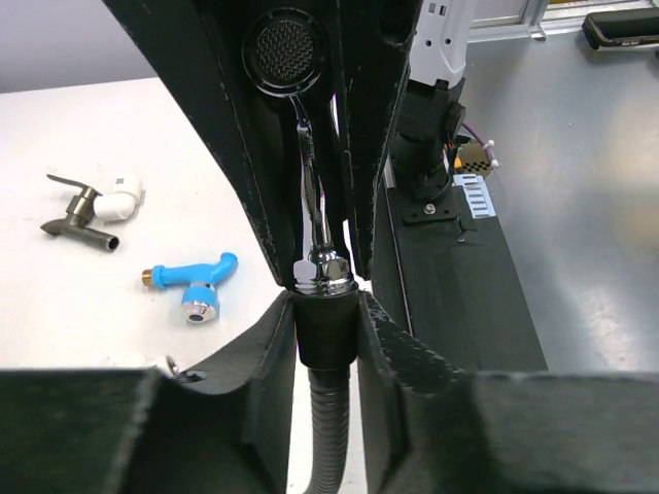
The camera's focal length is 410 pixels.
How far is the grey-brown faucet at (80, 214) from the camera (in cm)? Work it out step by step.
Physical size ≈ 7.1 cm
Edges: (74, 238), (89, 186)
Size in pixels = √((89 − 74)² + (238 − 186)²) = 54 px
Distance = focal length × physical size / size in pixels = 410 × 7.1 / 54 = 53.9 cm
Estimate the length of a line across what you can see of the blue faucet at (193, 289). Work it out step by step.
Physical size ≈ 6.9 cm
Edges: (189, 265), (199, 322)
Size in pixels = √((199 − 189)² + (322 − 265)²) = 58 px
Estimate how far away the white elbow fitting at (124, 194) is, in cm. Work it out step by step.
Physical size ≈ 7.0 cm
Edges: (101, 218), (139, 180)
Size in pixels = √((139 − 101)² + (218 − 180)²) = 54 px
Distance = focal length × physical size / size in pixels = 410 × 7.0 / 54 = 53.1 cm
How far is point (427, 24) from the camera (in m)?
0.368
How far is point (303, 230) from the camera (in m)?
0.125
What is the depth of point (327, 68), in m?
0.098
